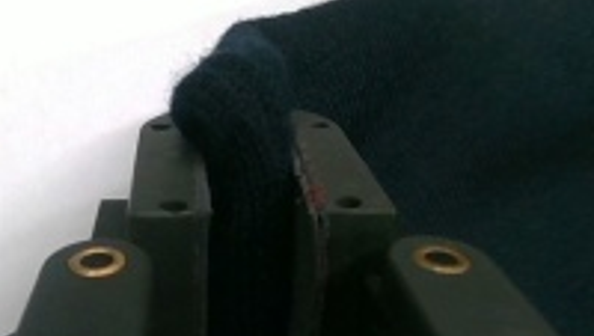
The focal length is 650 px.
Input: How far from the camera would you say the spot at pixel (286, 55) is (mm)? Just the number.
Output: 144
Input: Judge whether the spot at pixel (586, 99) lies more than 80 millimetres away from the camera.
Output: yep
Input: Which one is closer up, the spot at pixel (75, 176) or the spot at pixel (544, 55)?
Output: spot at pixel (75, 176)
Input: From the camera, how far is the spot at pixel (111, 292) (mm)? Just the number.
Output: 69
